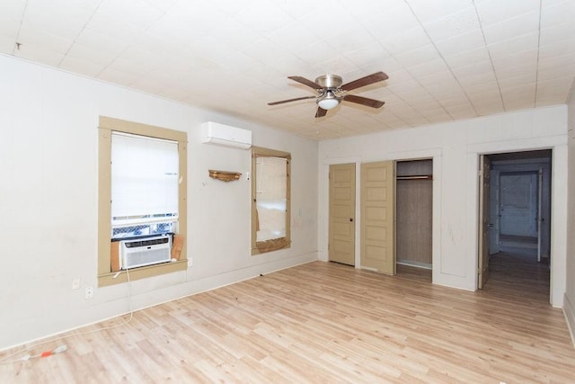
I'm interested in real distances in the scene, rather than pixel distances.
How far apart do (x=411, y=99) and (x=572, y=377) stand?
3.05 metres

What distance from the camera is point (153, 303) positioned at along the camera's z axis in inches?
141

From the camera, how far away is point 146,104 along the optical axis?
3.54 meters

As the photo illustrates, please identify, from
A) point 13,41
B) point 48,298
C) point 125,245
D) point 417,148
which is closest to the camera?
point 13,41

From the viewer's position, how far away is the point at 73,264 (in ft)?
9.66

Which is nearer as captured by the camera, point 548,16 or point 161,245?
point 548,16

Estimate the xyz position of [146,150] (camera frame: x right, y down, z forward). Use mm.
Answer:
(-1785, -525, 3547)

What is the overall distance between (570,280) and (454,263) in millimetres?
1454

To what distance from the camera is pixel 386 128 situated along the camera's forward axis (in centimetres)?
504

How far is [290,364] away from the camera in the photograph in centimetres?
238

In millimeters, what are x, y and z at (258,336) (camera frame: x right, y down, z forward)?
(-297, 1470, 2840)

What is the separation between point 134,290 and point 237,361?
1783 millimetres

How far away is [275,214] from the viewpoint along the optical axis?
5.32m

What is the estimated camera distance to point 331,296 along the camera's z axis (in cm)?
403

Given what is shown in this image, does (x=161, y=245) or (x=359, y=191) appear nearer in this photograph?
(x=161, y=245)

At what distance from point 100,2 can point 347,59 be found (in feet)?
6.28

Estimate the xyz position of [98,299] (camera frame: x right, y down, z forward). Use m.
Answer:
(-2.11, 1.19, 3.11)

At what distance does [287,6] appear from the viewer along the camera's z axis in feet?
6.09

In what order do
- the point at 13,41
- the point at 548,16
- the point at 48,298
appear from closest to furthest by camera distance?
the point at 548,16, the point at 13,41, the point at 48,298

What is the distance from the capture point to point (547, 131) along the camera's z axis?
150 inches

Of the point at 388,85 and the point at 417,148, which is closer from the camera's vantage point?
the point at 388,85

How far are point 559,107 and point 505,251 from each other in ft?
16.5

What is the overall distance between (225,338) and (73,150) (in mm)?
2528
